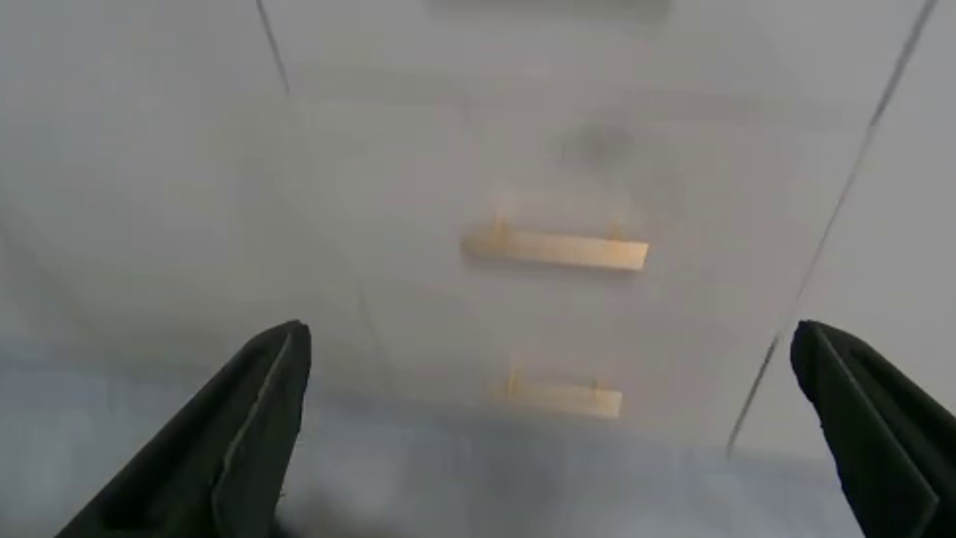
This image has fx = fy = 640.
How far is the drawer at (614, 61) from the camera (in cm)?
43.2
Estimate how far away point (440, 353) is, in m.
0.76
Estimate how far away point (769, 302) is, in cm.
58.7
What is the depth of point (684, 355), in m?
0.68
